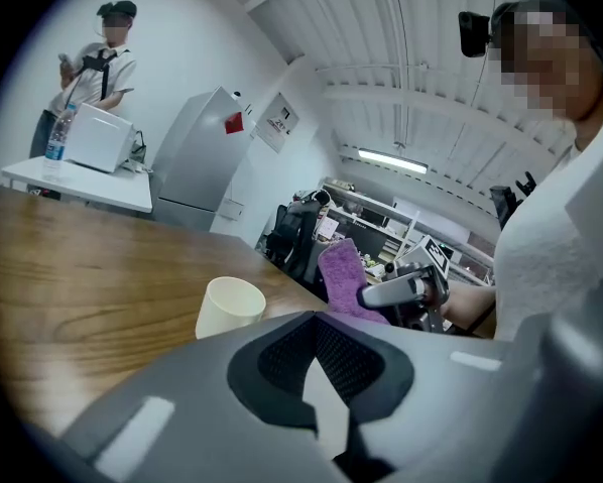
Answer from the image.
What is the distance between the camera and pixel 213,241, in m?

0.557 meters, roughly.

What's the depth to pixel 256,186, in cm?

Around 191.1 centimeters.

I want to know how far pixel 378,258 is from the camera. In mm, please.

Looks like 2194 millimeters.

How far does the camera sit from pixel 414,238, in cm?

Depth: 294.6 centimeters.

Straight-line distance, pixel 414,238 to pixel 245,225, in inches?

Looks like 137.1 inches.

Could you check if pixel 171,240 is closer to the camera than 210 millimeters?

No

